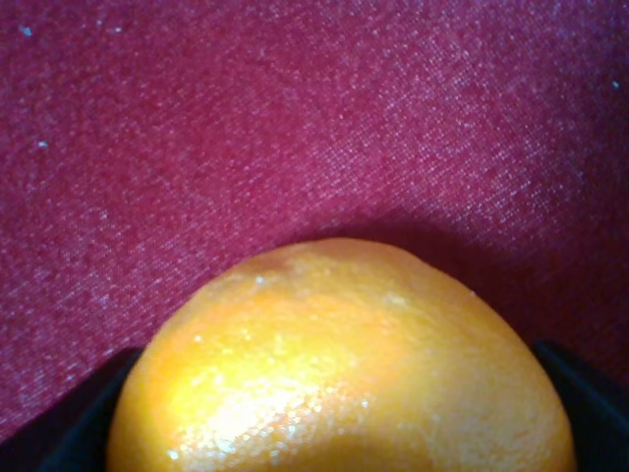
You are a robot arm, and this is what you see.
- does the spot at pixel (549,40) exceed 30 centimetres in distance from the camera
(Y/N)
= N.
